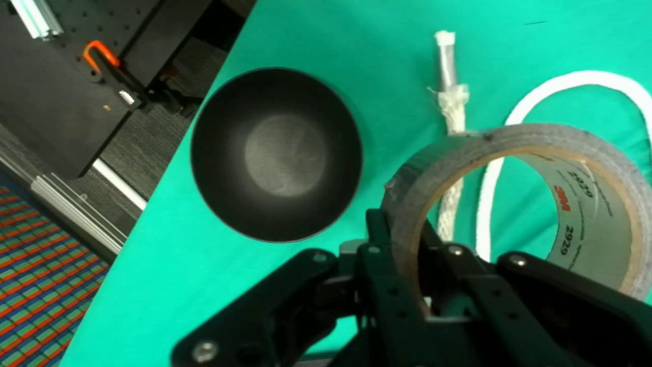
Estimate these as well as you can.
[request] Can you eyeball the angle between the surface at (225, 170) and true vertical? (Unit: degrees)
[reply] 25°
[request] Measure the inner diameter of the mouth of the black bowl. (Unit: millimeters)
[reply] 159mm
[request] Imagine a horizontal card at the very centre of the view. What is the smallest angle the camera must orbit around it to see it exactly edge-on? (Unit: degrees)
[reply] 80°
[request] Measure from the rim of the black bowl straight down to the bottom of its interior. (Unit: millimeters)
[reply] 61mm
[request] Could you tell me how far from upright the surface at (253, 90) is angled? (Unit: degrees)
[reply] 27°
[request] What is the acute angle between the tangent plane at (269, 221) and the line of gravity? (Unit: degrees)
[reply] 19°
